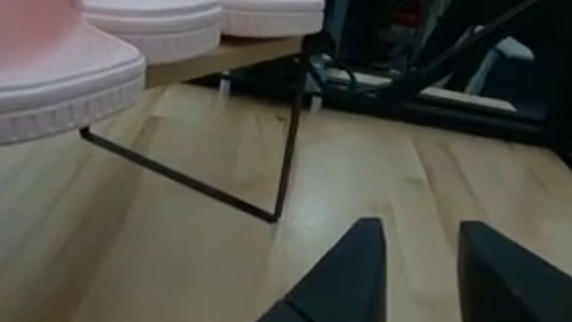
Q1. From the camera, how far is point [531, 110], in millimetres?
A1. Its depth is about 775 millimetres.

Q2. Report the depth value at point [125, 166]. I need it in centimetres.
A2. Maybe 52.7 centimetres.

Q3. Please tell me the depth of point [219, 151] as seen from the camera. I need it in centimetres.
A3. 58.6 centimetres from the camera.

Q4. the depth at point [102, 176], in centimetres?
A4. Somewhere near 50.6 centimetres.

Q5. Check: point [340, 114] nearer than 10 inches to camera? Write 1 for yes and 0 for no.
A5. 0

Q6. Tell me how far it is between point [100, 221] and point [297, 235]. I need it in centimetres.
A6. Approximately 13.7 centimetres.

